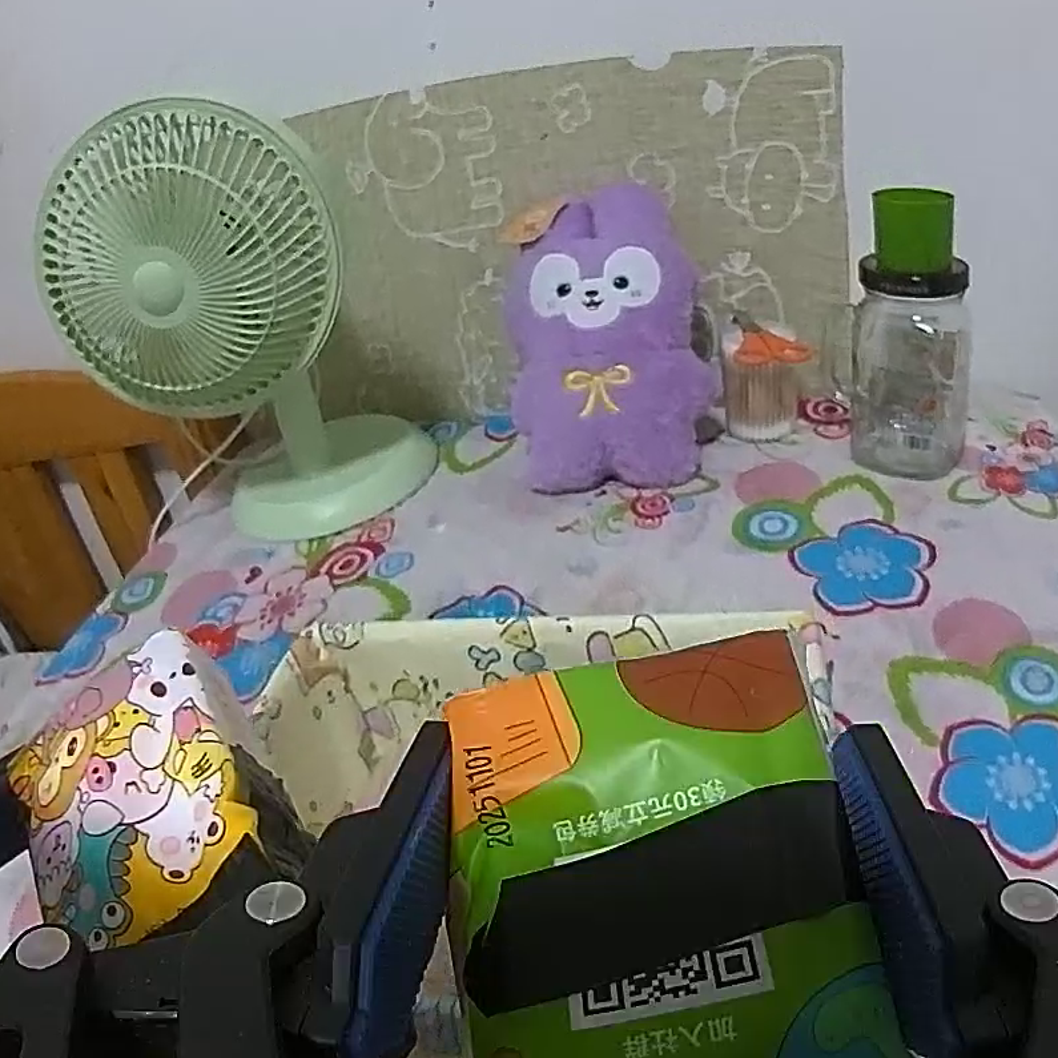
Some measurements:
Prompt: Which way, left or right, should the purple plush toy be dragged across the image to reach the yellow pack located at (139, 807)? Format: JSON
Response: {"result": "left"}

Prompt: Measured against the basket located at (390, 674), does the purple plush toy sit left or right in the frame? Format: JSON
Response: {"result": "right"}

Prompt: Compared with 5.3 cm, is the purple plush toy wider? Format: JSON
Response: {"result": true}

